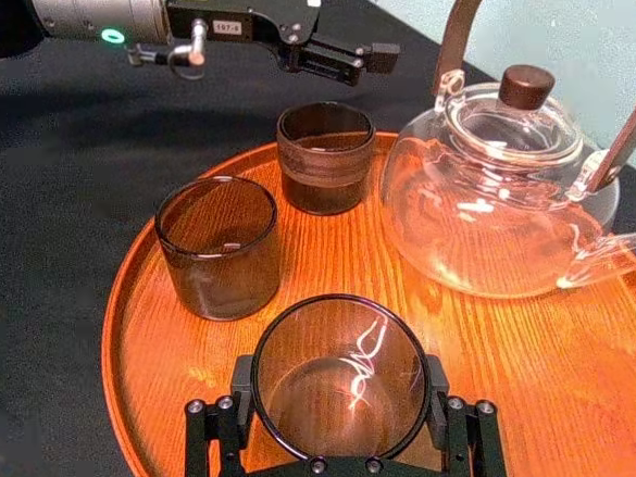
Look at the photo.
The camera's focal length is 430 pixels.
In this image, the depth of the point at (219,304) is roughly 242 mm.
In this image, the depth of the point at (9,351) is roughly 242 mm.
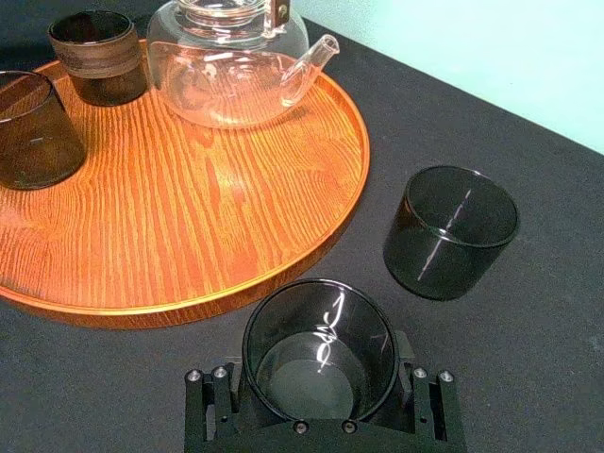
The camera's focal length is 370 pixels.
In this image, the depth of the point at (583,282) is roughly 251 mm.
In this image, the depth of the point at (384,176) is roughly 309 mm.
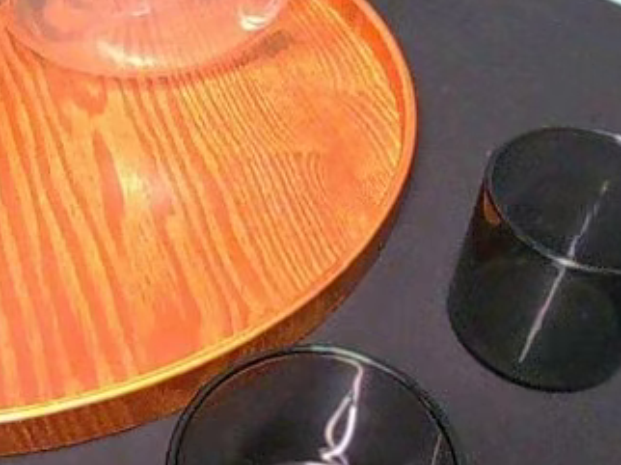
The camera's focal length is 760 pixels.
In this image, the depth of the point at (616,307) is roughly 215 mm.
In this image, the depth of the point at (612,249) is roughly 267 mm.
